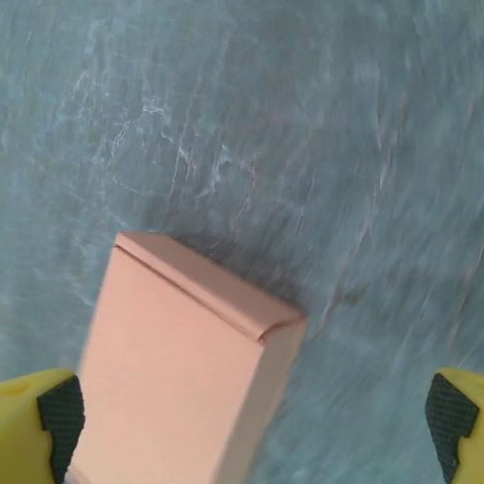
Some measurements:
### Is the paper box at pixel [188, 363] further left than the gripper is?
Yes

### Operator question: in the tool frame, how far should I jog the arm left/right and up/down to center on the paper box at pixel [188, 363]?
Left 3.0 centimetres and down 6.1 centimetres.

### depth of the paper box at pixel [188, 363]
18.4 centimetres.

